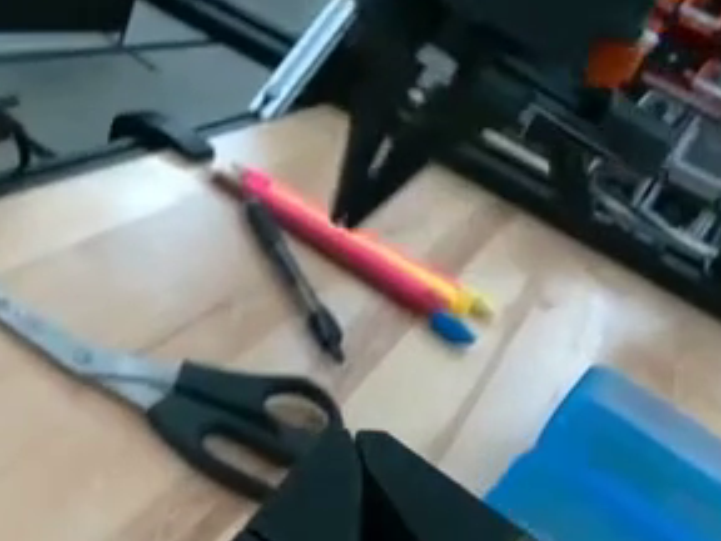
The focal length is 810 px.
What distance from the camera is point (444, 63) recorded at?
0.31 meters

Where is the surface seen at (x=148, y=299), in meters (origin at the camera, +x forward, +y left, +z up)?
(0.339, 0.090, -0.012)

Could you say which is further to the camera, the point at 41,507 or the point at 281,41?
the point at 281,41

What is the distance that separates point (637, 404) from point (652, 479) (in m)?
0.04

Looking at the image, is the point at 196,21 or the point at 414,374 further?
the point at 196,21

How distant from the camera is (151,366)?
0.29 meters

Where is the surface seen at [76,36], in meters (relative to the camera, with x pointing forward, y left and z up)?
(2.573, 0.913, 0.751)

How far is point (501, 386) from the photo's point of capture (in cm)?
40.4

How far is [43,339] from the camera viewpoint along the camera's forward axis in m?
0.28

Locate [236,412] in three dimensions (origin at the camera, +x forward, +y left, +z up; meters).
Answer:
(0.291, 0.045, -0.051)

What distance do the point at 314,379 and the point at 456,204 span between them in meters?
0.28

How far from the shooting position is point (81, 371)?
0.28 m

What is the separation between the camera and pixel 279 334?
35.9cm

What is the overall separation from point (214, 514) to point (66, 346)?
0.276ft

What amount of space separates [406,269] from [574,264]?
200 millimetres

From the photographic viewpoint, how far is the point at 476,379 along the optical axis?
0.40 meters

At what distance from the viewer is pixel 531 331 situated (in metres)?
0.47

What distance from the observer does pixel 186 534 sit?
0.24 meters

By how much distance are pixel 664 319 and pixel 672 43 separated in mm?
1661

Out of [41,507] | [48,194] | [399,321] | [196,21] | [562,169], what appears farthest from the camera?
[196,21]

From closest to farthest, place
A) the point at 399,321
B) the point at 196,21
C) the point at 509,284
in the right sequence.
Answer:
1. the point at 399,321
2. the point at 509,284
3. the point at 196,21

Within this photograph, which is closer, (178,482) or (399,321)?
(178,482)

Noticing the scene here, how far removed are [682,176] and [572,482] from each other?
6.073 feet
